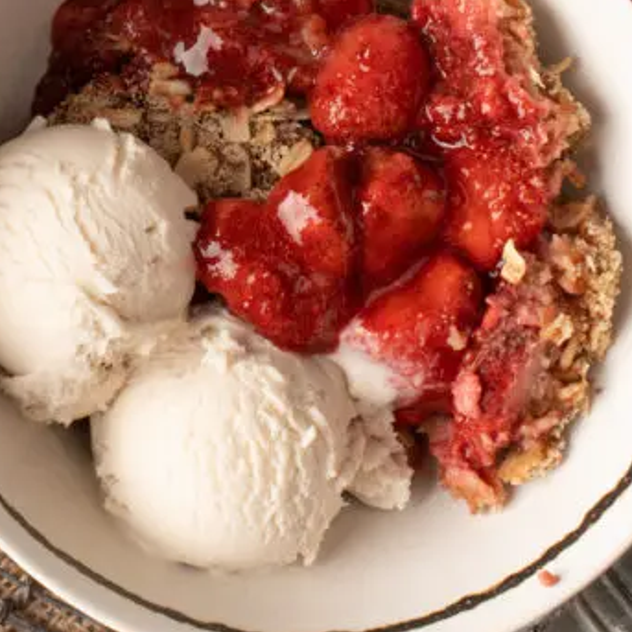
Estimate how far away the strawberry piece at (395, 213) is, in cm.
72.1
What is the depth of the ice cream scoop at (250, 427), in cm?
71.5
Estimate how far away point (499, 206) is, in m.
0.717
